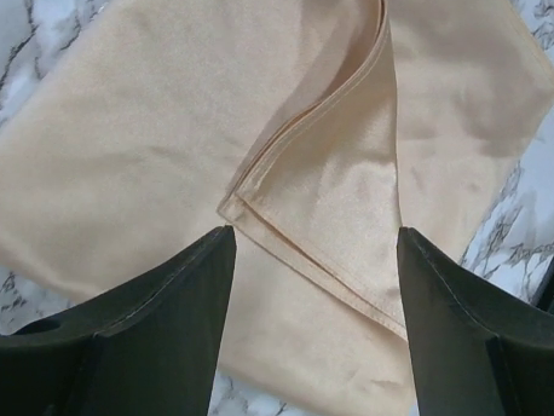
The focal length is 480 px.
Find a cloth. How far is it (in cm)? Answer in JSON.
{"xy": [228, 91], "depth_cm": 22.9}
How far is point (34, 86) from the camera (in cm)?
19.2
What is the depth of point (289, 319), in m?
0.257
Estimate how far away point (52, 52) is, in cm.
19.3
